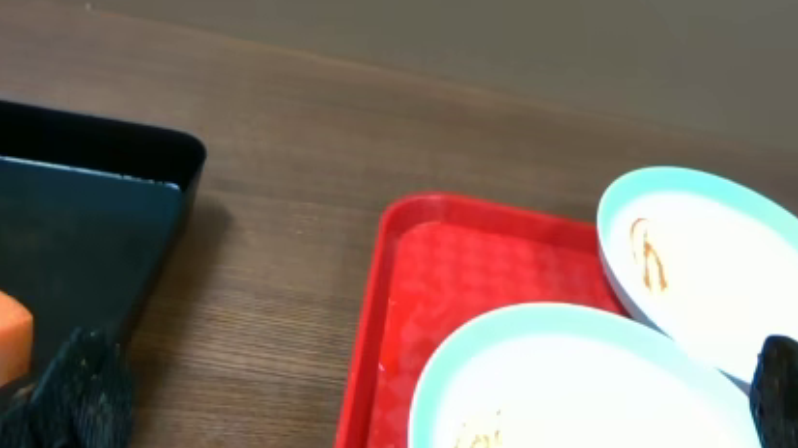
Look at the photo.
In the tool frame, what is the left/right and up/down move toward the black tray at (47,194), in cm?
It's 21.8 cm left and 10.2 cm down in the gripper's frame.

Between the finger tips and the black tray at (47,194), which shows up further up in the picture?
In the picture, the black tray at (47,194) appears further up.

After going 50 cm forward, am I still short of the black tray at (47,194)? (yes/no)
no

